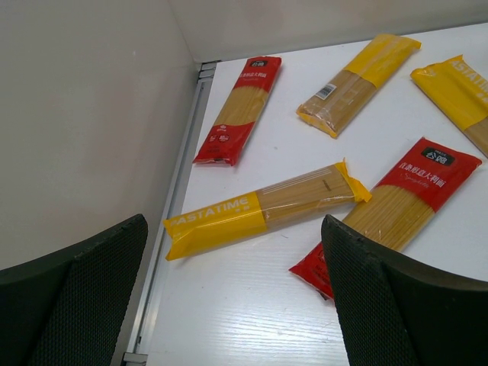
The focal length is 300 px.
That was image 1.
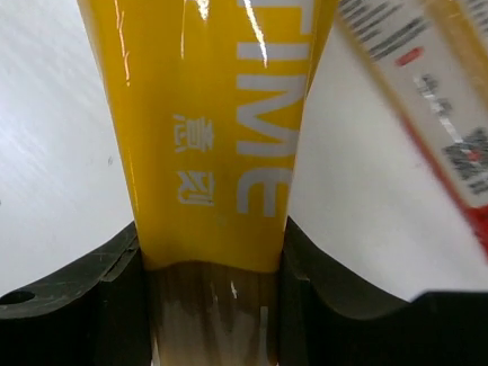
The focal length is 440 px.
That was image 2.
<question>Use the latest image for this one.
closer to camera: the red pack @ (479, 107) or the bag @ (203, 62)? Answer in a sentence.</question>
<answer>The bag is closest.</answer>
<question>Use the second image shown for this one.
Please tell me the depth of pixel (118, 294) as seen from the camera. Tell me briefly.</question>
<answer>Roughly 8.6 cm.</answer>
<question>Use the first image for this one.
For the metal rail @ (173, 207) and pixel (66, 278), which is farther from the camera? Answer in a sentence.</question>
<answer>That would be the metal rail @ (173, 207).</answer>
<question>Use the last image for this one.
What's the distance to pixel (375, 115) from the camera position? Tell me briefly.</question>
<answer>About 25.3 cm.</answer>
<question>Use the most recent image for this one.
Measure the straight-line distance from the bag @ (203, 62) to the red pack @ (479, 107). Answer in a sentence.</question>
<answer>I get 20.1 cm.</answer>
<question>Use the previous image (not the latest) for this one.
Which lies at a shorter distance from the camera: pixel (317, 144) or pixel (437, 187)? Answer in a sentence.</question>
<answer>Pixel (437, 187) is nearer.</answer>
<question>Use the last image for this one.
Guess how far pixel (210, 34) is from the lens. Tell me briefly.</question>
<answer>Looks like 7.8 cm.</answer>
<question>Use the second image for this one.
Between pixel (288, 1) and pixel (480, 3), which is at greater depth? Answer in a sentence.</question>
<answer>The more distant is pixel (480, 3).</answer>
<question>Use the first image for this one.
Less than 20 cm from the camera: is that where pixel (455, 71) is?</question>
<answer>No</answer>
